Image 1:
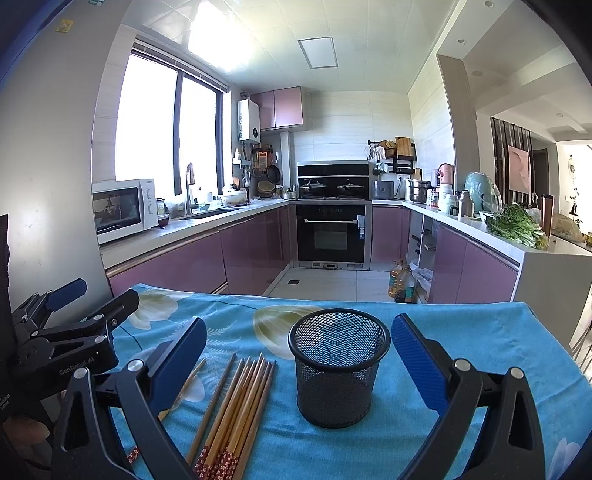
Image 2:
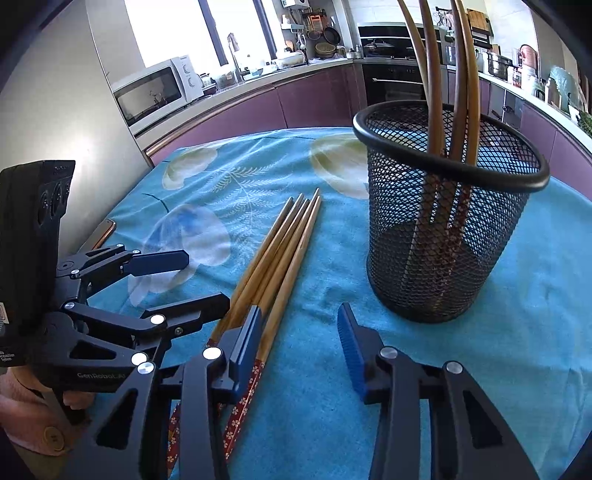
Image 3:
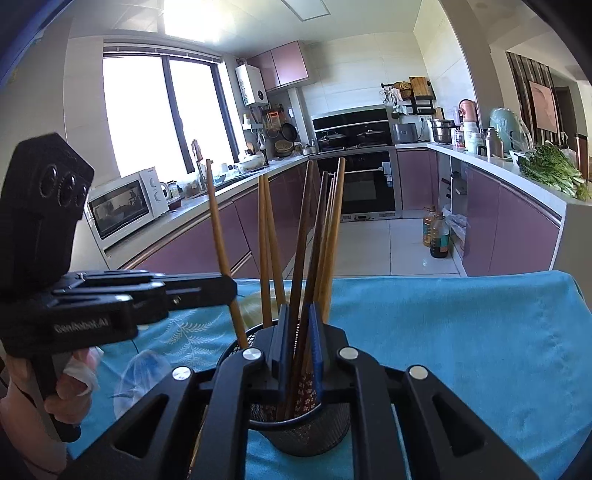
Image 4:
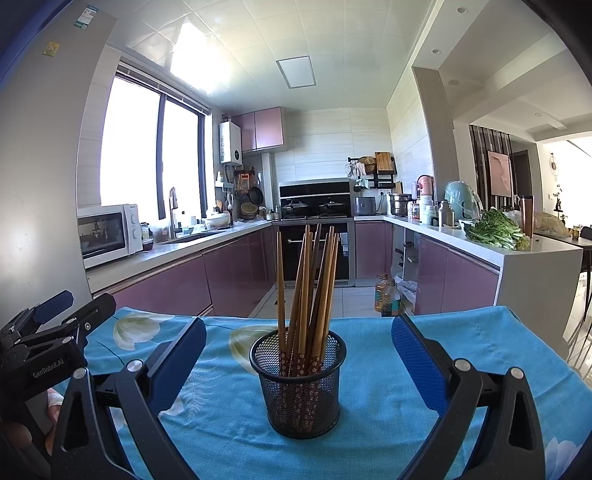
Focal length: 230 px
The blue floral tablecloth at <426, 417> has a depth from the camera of 0.17 m.
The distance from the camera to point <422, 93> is 1.35 m.
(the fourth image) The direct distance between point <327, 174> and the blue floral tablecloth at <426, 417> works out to 2.96 m.
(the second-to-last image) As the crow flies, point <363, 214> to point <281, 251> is 1.17 m.
